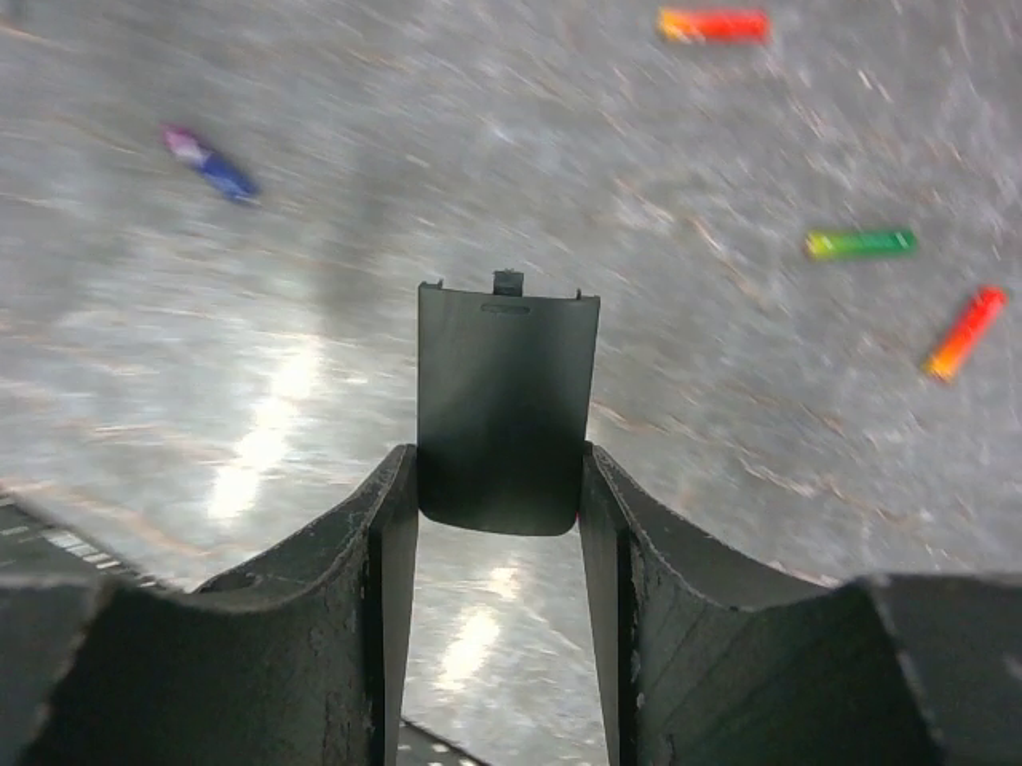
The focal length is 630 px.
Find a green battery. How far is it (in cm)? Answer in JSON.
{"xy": [861, 243], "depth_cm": 25.6}
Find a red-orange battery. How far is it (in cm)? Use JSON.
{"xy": [714, 24], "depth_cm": 25.1}
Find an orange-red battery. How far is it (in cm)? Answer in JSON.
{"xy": [965, 332], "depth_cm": 25.9}
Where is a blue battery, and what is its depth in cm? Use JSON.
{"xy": [208, 165], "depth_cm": 25.9}
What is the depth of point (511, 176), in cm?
26.4
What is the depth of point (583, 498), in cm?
13.4
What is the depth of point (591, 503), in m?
0.12
